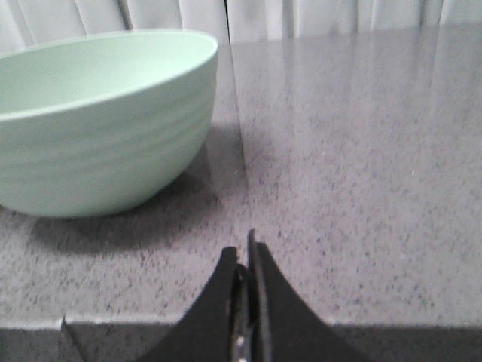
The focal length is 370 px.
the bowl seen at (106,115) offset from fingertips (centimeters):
left 6.8 / up 3.3 / forward 8.3
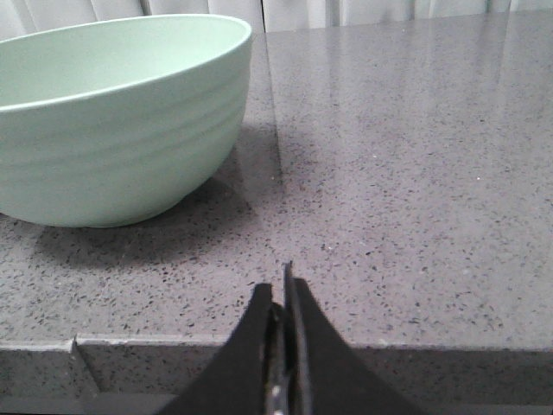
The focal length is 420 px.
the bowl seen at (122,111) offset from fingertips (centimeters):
left 6.8 / up 4.1 / forward 8.3
